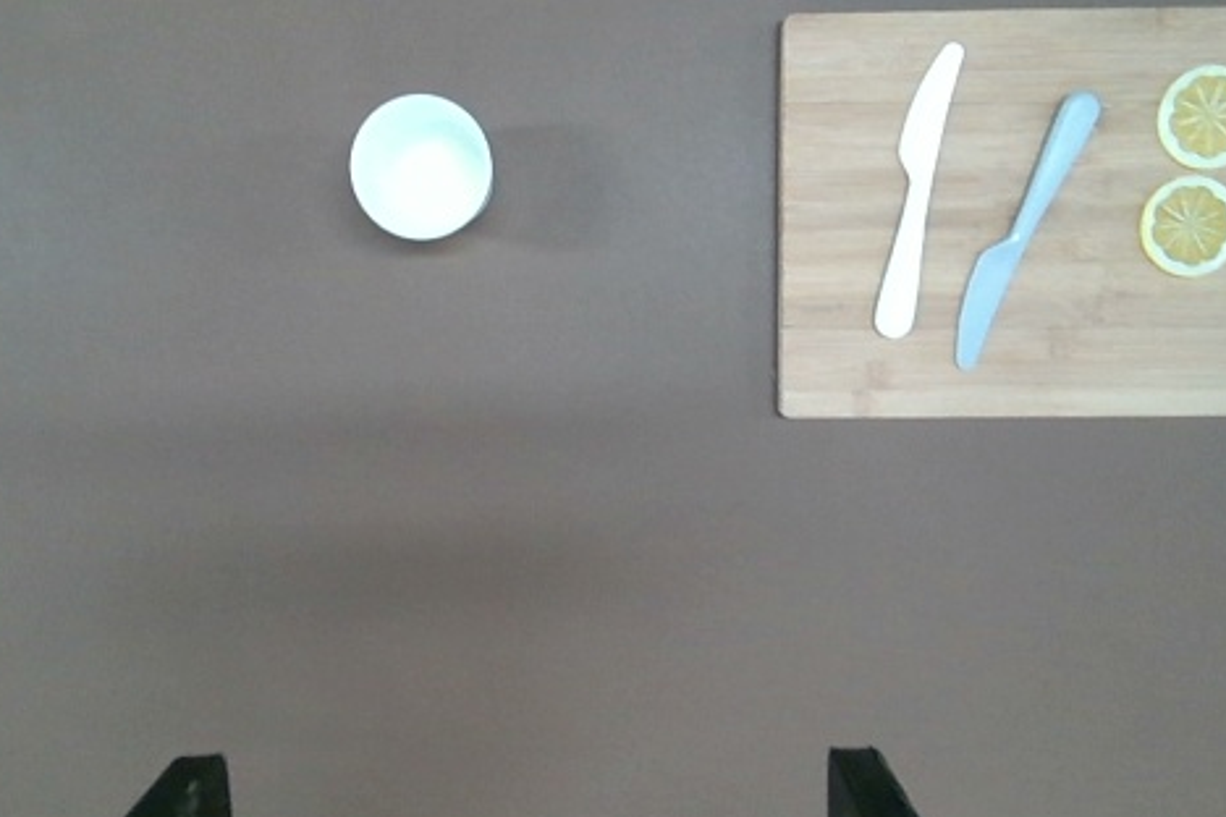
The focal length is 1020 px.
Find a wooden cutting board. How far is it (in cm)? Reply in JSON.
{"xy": [1098, 336], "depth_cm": 60.8}
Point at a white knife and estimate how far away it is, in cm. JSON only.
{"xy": [923, 127], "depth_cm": 59.4}
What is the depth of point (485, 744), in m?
0.665
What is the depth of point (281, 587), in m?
0.658
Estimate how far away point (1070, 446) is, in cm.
62.7
